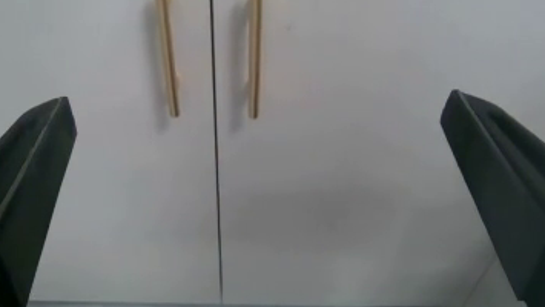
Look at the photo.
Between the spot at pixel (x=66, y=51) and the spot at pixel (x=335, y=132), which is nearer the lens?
The spot at pixel (x=66, y=51)
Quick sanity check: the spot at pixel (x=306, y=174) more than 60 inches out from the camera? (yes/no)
No
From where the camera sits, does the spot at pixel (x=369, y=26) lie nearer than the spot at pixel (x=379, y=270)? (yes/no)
Yes
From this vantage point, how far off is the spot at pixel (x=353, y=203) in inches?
26.2 inches
